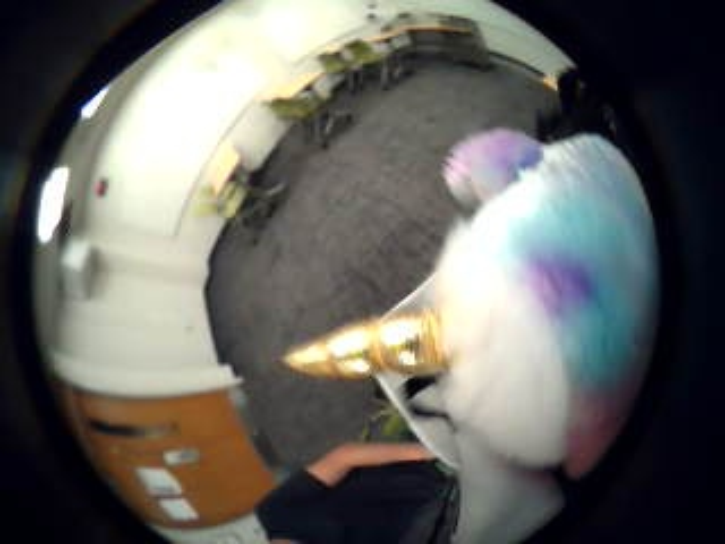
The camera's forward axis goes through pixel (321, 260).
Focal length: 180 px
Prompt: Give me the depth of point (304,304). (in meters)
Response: 1.44

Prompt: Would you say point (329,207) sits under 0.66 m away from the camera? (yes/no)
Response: No

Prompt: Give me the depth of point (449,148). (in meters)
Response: 0.92

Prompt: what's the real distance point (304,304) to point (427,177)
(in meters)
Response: 1.34

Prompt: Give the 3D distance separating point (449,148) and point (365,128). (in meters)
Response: 0.91

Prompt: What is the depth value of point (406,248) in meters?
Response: 1.02

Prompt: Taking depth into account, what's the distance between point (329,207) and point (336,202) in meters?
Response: 0.07

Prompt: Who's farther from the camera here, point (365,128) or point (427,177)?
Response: point (365,128)

